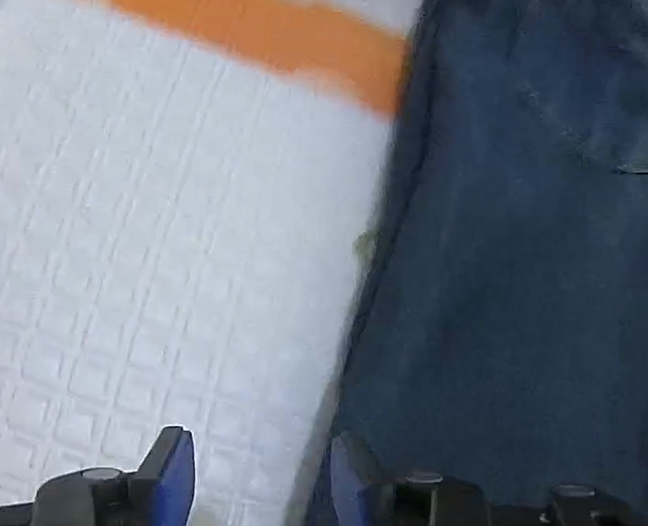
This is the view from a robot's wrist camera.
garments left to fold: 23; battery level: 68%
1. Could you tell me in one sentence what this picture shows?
A close view from above a gripper shows dark blue fabric, apparently a garment, lying on a white textured surface with an orange band across it.
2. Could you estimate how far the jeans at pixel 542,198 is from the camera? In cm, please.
34.7 centimetres.
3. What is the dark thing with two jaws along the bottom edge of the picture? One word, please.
Gripper
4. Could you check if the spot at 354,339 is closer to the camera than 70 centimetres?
Yes.
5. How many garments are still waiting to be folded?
23 garments
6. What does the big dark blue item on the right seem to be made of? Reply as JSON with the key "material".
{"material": "fabric"}
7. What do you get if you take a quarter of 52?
A quarter of 52 is 13.
